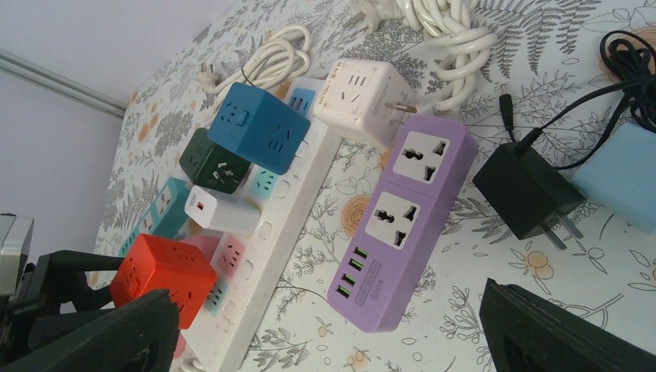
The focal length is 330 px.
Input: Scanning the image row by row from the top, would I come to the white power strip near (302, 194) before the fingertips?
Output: yes
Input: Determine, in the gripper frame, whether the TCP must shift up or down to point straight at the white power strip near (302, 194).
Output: down
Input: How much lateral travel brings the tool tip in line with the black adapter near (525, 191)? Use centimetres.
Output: 10.7 to the right
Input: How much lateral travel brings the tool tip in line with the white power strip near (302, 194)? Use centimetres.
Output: 3.3 to the left
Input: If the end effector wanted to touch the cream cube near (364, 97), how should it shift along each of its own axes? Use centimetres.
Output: 2.0 to the right, 2.6 up and 18.5 forward
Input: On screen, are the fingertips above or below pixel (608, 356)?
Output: above
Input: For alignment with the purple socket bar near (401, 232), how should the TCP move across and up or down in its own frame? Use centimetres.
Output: 4.5 to the right and 5.5 down
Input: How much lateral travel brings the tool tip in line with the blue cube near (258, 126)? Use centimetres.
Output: 6.7 to the left
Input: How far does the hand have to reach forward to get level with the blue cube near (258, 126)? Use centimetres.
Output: 20.2
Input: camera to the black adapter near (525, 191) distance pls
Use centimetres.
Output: 18.7
